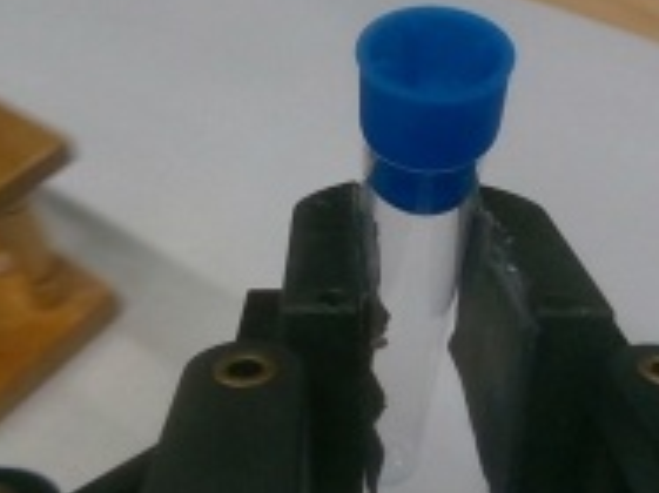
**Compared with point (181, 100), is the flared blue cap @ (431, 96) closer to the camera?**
Yes

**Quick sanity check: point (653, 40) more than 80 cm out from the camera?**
No

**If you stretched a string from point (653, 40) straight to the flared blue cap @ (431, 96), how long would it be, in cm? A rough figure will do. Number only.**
45

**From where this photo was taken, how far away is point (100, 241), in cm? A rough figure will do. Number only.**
32

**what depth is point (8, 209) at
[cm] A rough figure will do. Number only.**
24

